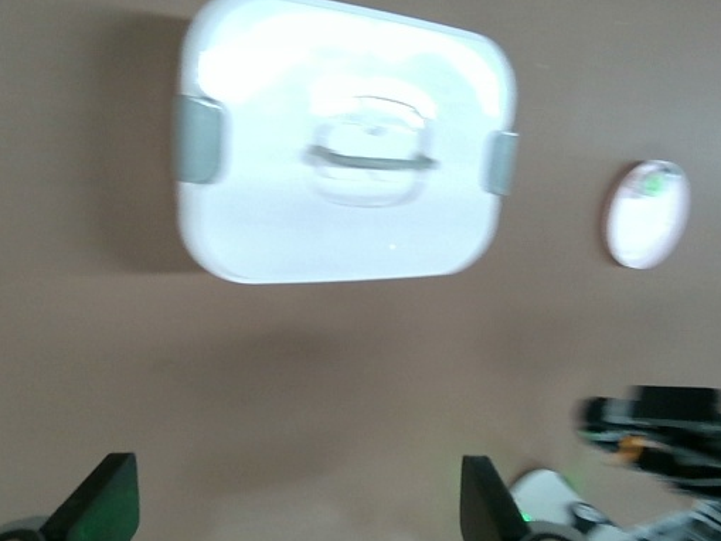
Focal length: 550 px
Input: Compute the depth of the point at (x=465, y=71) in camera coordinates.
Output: 0.521 m
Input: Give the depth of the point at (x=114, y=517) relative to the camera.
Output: 0.131 m
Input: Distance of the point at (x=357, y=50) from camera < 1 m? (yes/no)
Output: Yes
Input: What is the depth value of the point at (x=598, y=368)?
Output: 1.009 m
